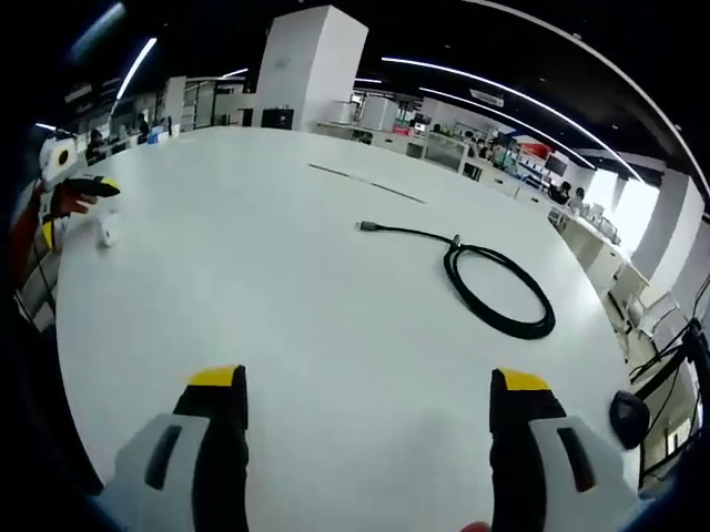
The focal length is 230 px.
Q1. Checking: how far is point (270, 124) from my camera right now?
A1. 90.2 inches.

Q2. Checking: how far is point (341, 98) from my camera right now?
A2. 104.1 inches.

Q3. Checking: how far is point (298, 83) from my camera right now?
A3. 83.1 inches.

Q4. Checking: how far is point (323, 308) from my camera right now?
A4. 6.9 inches.

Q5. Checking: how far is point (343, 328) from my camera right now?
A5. 6.5 inches.

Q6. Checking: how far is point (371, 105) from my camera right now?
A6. 80.2 inches.

